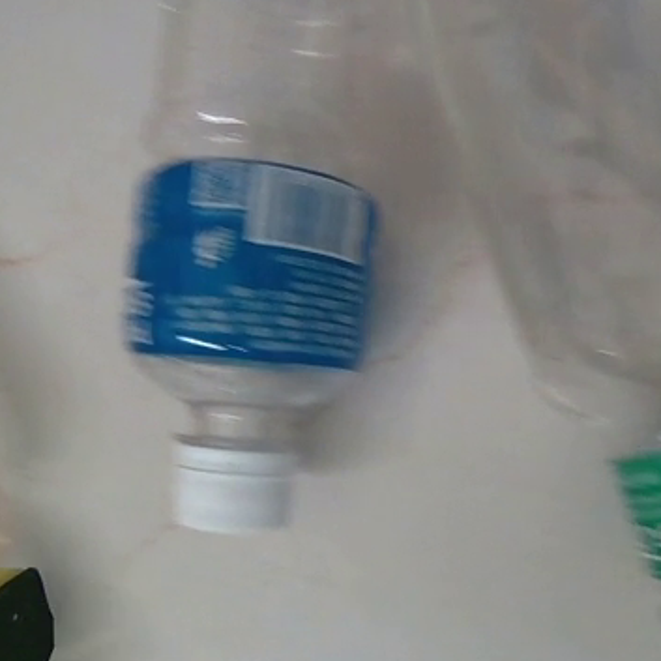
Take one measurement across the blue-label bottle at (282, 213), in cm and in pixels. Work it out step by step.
Actual size ≈ 5.9 cm
Endpoints: (139, 201), (378, 222)
Size in pixels = √((378 - 139)² + (222 - 201)²) = 240 px
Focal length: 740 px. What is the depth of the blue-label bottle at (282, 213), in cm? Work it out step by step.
Distance = focal length · actual size / size in pixels = 740 · 5.9 / 240 = 18.2 cm
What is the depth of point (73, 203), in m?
0.259
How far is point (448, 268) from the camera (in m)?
0.215
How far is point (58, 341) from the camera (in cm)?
25.3
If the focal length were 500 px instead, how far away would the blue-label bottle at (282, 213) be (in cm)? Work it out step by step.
Distance = focal length · actual size / size in pixels = 500 · 5.9 / 240 = 12.3 cm
